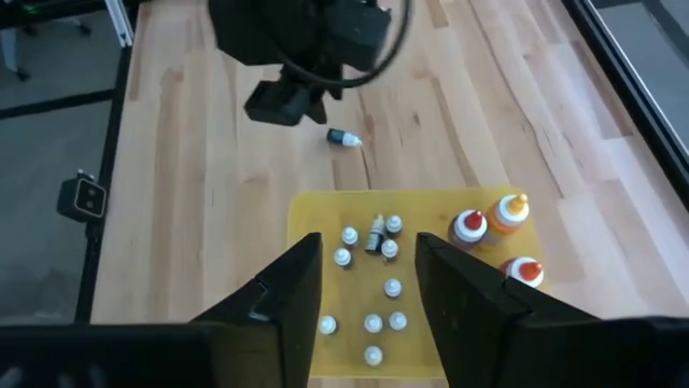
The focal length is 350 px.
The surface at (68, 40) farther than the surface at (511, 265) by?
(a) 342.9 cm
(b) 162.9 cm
b

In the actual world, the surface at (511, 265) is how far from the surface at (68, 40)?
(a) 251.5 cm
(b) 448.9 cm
a

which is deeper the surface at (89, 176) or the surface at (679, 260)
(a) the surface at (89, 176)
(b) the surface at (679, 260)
a

